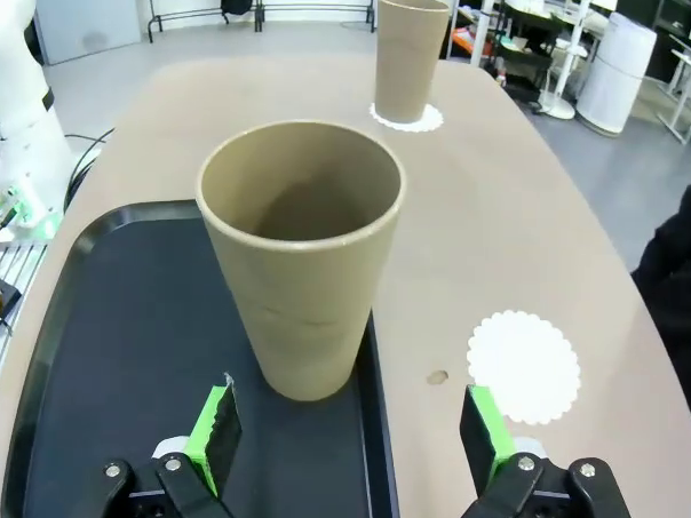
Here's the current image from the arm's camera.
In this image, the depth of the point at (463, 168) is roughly 46 cm.
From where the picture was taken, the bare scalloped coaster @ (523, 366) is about 29 cm away.
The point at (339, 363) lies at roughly 23 cm from the camera.
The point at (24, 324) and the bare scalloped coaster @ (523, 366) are 42 cm apart.
